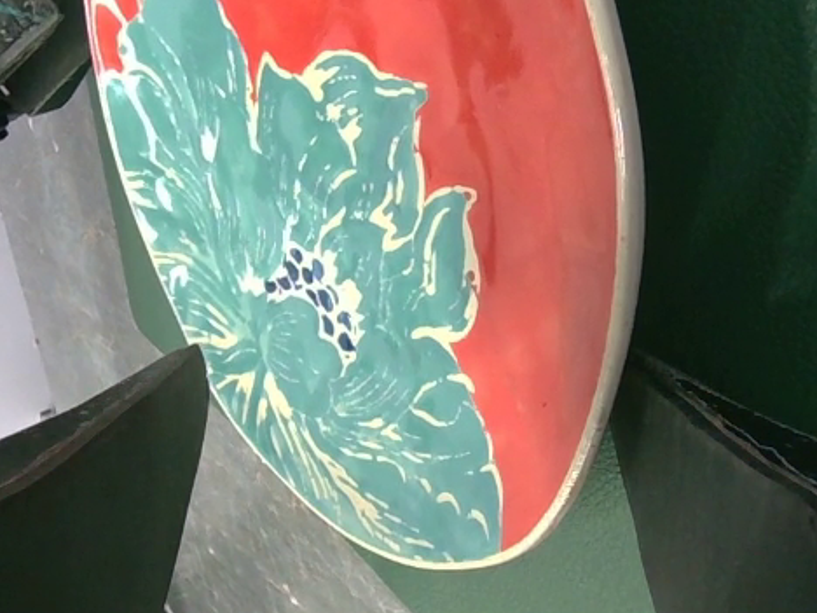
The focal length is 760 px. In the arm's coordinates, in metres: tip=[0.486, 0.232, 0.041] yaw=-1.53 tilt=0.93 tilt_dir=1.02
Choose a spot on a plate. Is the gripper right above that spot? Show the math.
Plate: at (360, 49)
Where the gripper would land: (477, 331)
Error right in the picture ≈ -0.040 m
Error up in the picture ≈ 0.054 m
Picture right, in the arm's axes = (cos(yaw), sin(yaw)) = (cos(-1.53), sin(-1.53)) = (0.041, -0.999)
Picture up, in the arm's axes = (-sin(yaw), cos(yaw)) = (0.999, 0.041)
Move = error right · picture right + error up · picture up = -0.040 · (0.041, -0.999) + 0.054 · (0.999, 0.041) = (0.052, 0.042) m
Goal = tip + move = (0.486, 0.232) + (0.052, 0.042) = (0.538, 0.274) m
Length of the move = √(0.052² + 0.042²) = 0.067 m
Lined up (within 0.02 m)? 0.067 ≥ 0.02, so no
